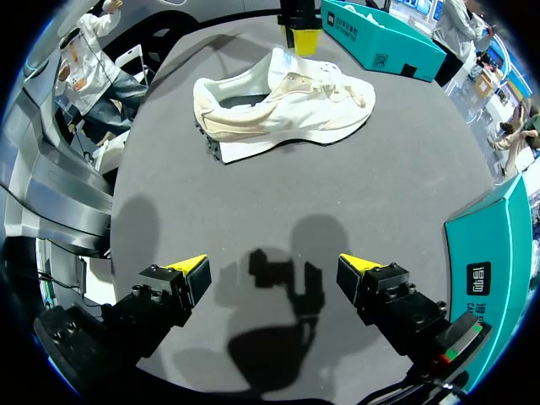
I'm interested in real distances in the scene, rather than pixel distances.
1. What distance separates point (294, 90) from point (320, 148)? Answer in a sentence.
It's about 4.1 inches.
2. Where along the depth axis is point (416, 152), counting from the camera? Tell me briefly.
Approximately 9.8 inches.
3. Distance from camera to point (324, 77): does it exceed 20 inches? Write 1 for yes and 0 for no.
0
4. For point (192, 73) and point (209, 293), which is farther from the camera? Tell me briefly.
Point (192, 73).
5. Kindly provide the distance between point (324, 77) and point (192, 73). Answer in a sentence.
It's about 15.3 inches.
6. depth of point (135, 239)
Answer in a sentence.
I'd say 9.1 inches.
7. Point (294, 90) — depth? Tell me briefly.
Roughly 7.2 inches from the viewpoint.
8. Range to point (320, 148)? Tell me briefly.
Roughly 10.3 inches.
